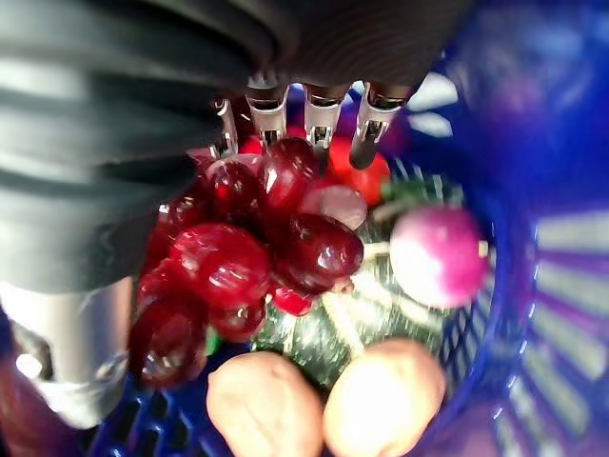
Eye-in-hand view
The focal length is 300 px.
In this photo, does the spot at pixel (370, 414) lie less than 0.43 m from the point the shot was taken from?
yes
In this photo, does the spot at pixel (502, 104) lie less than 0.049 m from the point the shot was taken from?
no
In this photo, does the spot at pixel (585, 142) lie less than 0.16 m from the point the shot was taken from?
yes
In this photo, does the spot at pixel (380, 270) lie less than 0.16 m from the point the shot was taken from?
no
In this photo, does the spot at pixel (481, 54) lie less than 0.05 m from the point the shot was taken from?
no
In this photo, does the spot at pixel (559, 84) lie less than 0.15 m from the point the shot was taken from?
yes
